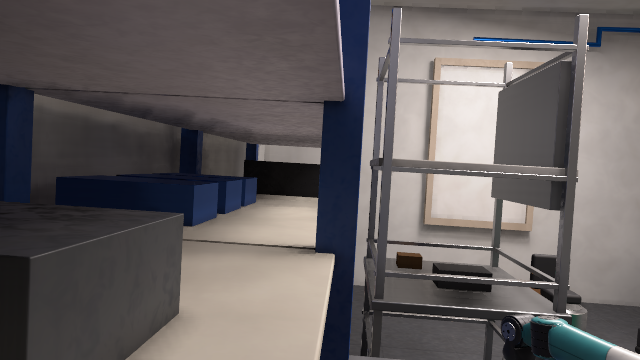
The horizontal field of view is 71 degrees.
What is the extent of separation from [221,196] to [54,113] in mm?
654

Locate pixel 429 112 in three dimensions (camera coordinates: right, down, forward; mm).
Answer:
(1314, -810, 5408)

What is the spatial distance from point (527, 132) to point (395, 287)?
1.097 meters

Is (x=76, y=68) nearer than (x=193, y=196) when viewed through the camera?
Yes

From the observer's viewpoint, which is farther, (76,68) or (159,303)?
(76,68)

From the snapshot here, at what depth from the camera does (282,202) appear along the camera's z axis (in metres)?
2.453

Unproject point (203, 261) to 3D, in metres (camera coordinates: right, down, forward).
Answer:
(-0.245, 0.171, 0.948)

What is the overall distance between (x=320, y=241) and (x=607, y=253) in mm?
5458

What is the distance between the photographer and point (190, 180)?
1.782m

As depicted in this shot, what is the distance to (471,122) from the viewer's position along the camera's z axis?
17.393ft

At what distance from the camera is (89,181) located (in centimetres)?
142.5

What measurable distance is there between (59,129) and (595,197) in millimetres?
5593

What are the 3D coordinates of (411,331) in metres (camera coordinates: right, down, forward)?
(0.824, 1.364, 4.055)

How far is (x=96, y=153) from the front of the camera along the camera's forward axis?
187.6 centimetres

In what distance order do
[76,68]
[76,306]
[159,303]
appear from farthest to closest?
[76,68]
[159,303]
[76,306]

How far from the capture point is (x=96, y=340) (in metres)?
0.414

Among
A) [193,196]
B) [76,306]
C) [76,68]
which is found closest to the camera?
[76,306]

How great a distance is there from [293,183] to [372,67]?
116.41 inches

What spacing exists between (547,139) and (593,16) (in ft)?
13.413

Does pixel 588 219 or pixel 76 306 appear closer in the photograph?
pixel 76 306

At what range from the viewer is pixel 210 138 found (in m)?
3.386

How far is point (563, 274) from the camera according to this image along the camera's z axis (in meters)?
2.078

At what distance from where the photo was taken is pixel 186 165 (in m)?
2.608
